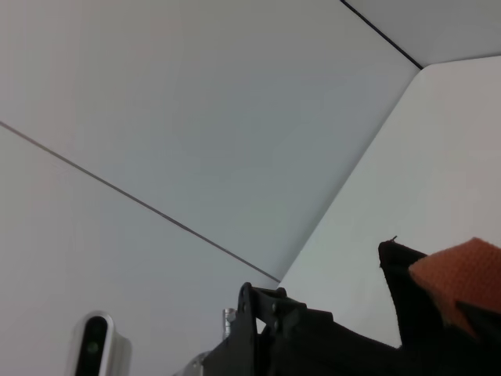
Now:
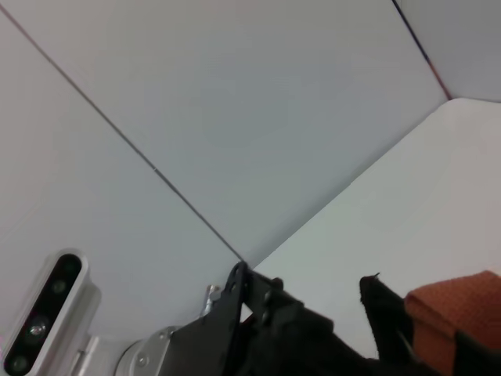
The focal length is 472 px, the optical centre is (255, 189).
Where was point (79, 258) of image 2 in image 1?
[104, 318]
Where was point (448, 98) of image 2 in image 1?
[420, 68]
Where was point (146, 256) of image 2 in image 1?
[179, 297]
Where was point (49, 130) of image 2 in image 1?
[59, 207]
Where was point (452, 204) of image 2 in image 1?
[444, 169]
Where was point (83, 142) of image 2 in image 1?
[92, 209]
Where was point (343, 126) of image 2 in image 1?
[326, 124]
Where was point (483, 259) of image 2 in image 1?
[484, 213]
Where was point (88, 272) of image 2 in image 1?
[114, 329]
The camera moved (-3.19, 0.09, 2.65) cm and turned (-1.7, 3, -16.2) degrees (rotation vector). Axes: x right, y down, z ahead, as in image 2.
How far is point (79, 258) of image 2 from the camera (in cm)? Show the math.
In image 1: (104, 318)
Lens distortion: small
Without the rotation = (104, 318) rotated by (1.7, -3, 16.2) degrees = (49, 254)
Shift in x = 49 − 79 = -30 px
Pixels from centre = 49 − 255 = -206 px
Depth = (focal length × move right − pixels from centre × move ahead) ÷ shift = (472 × (-3.19) − (-206) × 2.65) ÷ (-30) = (-1505.68 − (-545.9)) ÷ (-30) = -959.78 ÷ (-30) = 32.0 cm
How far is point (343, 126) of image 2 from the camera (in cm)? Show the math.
In image 1: (326, 124)
Lens distortion: small
Without the rotation = (326, 124) rotated by (1.7, -3, 16.2) degrees = (319, 129)
Shift in x = 319 − 343 = -24 px
Pixels from centre = 319 − 255 = 64 px
Depth = (focal length × move right − pixels from centre × move ahead) ÷ shift = (472 × (-3.19) − 64 × 2.65) ÷ (-24) = (-1505.68 − 169.6) ÷ (-24) = -1675.28 ÷ (-24) = 69.8 cm
